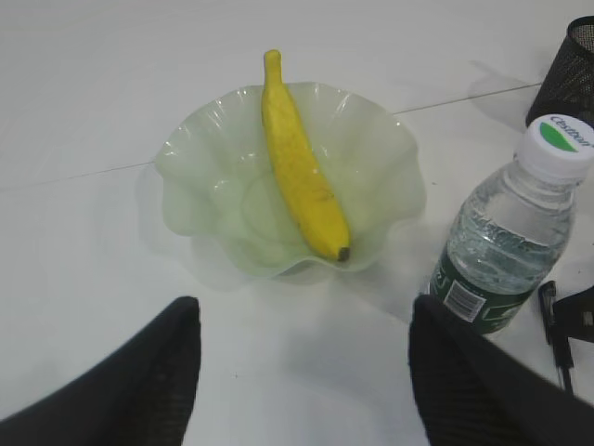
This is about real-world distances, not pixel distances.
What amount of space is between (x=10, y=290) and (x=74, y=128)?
191 millimetres

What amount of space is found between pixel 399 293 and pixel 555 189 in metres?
0.161

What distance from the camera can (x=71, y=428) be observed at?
0.213ft

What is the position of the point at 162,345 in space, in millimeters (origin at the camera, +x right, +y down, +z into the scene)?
(-27, 28, 92)

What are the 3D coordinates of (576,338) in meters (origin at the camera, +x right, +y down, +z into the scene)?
(0.192, 0.090, 0.317)

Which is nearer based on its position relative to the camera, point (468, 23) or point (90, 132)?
point (90, 132)

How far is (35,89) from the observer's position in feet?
1.715

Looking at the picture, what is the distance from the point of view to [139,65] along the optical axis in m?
0.554

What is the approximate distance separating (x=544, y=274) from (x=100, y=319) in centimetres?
29.9

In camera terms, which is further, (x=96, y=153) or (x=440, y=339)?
(x=96, y=153)

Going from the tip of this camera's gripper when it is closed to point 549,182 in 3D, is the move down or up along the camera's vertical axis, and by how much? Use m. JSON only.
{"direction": "up", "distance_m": 0.043}

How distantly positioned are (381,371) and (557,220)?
15.2cm

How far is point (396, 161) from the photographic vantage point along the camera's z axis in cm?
38.7

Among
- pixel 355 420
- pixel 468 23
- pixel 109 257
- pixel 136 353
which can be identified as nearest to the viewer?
pixel 136 353

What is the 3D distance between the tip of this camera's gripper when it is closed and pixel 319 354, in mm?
214

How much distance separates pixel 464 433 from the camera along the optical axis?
0.281 ft

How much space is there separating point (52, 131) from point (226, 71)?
0.202 meters

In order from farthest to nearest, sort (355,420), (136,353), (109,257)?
1. (109,257)
2. (355,420)
3. (136,353)

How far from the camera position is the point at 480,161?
1.469 feet

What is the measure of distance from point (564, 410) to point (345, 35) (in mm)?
588

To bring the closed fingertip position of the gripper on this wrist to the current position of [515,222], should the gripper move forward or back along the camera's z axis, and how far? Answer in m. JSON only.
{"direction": "forward", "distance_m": 0.118}

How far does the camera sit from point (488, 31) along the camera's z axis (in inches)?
23.55

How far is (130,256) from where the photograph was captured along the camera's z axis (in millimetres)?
376

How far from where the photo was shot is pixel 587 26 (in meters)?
0.425

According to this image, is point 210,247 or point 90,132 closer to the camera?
point 210,247

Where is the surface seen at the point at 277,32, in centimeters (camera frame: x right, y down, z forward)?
(-2.6, -23.0, 60.3)

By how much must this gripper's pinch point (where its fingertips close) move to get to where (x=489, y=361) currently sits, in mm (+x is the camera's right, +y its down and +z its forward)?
(33, -4, -36)
